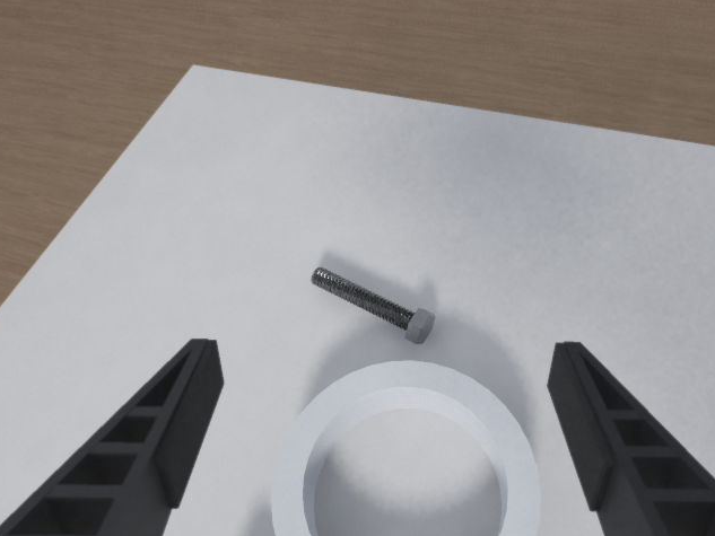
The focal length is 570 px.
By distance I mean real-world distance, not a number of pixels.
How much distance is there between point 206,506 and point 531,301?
0.172 m

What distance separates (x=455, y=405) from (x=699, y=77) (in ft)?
6.062

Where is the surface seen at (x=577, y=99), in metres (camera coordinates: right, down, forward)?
(0.654, -0.499, 1.661)

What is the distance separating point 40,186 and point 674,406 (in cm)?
181.1

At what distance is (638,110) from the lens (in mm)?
1610

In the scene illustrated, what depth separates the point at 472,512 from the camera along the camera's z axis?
0.225 meters

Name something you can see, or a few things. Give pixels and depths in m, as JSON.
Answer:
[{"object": "bolt", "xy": [376, 305], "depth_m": 0.272}]

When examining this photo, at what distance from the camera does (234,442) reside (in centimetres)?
25.3

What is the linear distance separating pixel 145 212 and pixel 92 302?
0.202 feet

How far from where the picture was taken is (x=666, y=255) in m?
0.282

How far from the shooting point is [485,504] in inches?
8.90

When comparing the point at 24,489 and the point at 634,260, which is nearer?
the point at 24,489

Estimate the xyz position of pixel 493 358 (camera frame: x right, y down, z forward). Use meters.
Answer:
(0.063, 0.042, 0.261)

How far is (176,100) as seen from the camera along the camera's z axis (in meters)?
0.394

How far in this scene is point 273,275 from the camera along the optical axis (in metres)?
0.302

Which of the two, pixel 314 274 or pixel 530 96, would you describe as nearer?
pixel 314 274

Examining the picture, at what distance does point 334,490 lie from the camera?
0.237 meters

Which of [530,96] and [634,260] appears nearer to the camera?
[634,260]
